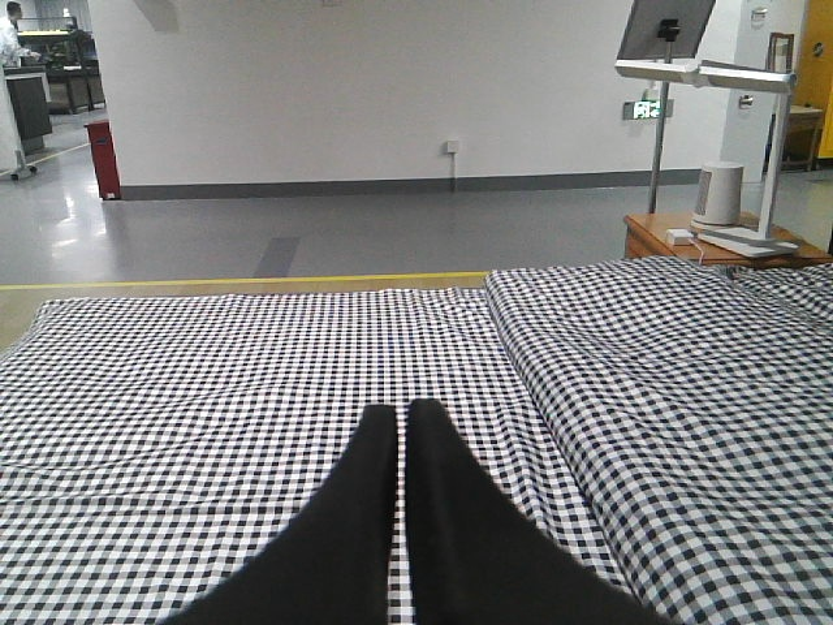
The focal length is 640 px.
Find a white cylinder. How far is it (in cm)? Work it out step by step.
Location: (716, 194)
Edge pixels: (715, 224), (720, 162)
Apparent size = √((720 - 715)² + (224 - 162)²) = 62 px
Physical size ≈ 17.3 cm
Distance = focal length × physical size / apparent size = 640 × 17.3 / 62 = 178.6 cm
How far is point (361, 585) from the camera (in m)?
0.065
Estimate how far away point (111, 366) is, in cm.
118.7
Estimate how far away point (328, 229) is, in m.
3.704
